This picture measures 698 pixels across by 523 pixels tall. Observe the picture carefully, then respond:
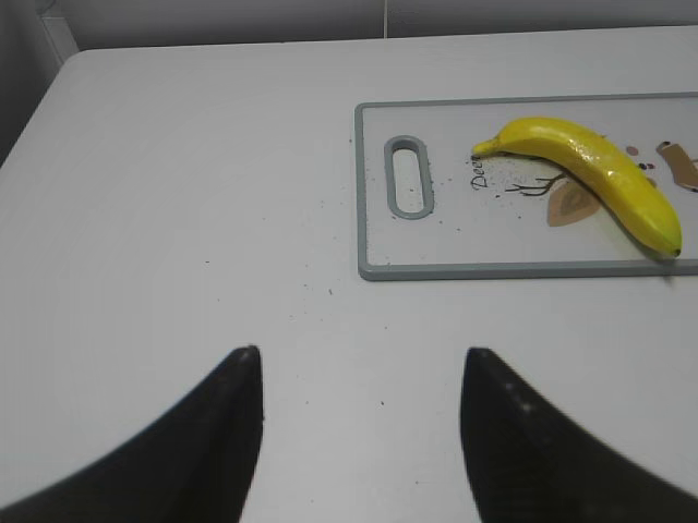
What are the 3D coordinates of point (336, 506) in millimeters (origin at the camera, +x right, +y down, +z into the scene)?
(-9, 152, 314)

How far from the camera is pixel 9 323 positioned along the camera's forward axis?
1.332 feet

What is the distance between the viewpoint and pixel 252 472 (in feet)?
0.368

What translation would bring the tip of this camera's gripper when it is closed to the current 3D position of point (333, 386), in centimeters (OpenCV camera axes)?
(-1.5, 6.3, 24.3)

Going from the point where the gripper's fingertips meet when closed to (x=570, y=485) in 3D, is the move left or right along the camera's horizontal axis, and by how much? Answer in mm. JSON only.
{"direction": "right", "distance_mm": 26}

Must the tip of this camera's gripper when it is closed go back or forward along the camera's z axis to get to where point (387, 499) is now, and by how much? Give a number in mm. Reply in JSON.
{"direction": "forward", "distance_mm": 195}

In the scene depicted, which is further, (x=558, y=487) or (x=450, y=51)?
(x=450, y=51)

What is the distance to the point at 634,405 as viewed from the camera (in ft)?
1.142

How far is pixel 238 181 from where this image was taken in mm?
500

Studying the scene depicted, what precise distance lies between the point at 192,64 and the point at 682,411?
0.586 meters

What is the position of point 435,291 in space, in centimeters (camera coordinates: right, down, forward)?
(6.4, 3.6, 41.3)

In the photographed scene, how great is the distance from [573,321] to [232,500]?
13.62 inches

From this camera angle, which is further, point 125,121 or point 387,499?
point 125,121

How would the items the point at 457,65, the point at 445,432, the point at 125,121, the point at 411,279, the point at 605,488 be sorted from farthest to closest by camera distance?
the point at 457,65, the point at 125,121, the point at 411,279, the point at 445,432, the point at 605,488

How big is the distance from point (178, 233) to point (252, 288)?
92 millimetres

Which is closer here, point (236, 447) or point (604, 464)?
point (604, 464)

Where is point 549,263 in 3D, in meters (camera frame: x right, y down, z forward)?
(0.153, 0.014, 0.419)

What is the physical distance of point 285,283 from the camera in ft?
1.380

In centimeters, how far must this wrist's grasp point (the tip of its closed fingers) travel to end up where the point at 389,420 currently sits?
24.1

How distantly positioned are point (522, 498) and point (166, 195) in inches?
18.11

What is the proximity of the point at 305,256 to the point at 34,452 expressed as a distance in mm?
225

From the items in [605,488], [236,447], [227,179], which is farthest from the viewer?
[227,179]

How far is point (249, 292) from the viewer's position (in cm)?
41.6

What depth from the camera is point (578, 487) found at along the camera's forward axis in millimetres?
69

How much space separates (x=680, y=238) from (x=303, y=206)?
29.7 cm

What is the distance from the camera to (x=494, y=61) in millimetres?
615

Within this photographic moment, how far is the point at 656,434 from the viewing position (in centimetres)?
33.6
